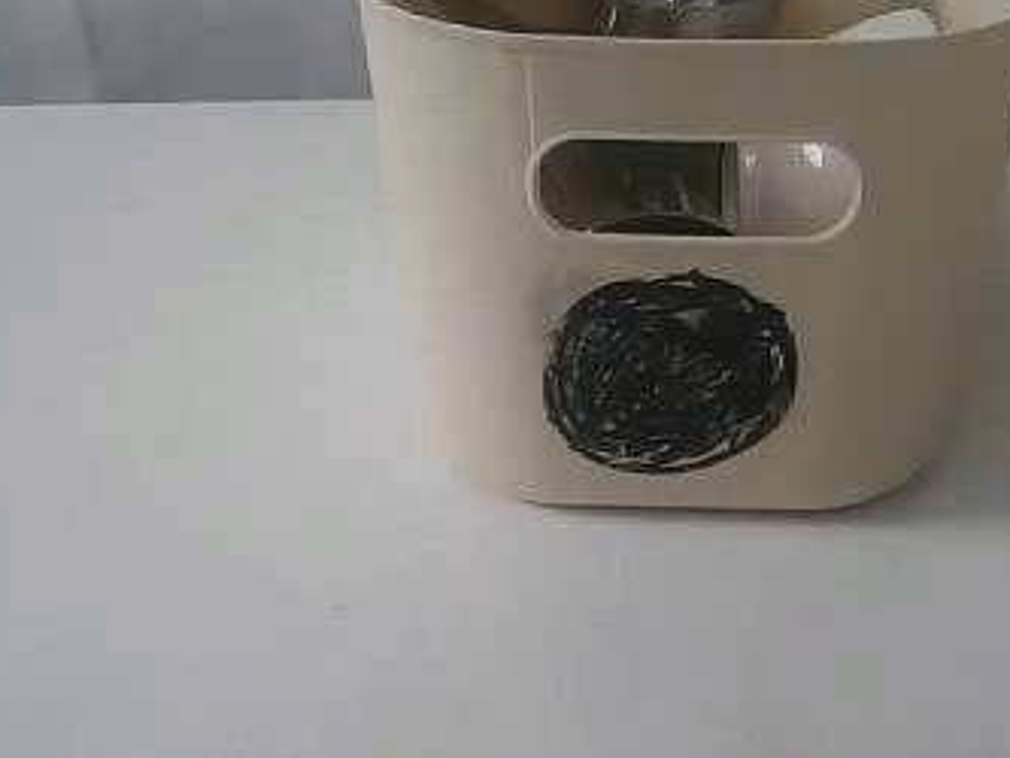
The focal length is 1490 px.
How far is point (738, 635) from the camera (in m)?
0.388
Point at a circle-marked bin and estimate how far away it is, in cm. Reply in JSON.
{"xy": [602, 371], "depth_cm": 39.0}
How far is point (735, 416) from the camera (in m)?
0.399
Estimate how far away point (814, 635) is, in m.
0.388
